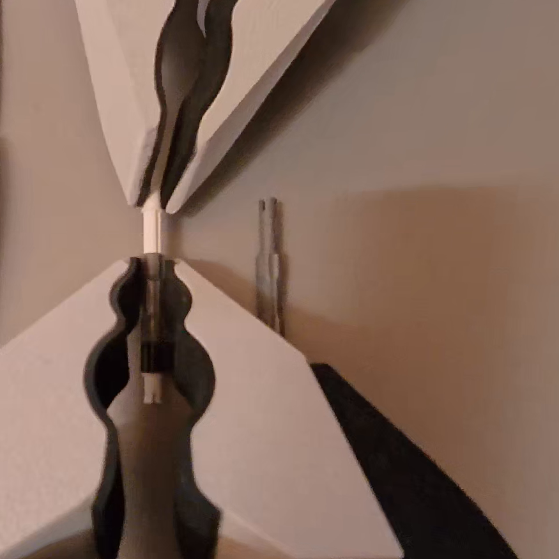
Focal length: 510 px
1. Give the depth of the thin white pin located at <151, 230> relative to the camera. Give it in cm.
13.9 cm
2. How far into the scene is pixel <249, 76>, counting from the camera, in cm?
12.6 cm
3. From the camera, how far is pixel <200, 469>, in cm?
7.3 cm
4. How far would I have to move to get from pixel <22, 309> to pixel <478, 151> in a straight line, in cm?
14.1 cm
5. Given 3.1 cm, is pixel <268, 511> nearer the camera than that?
no
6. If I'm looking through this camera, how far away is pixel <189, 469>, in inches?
2.9 in
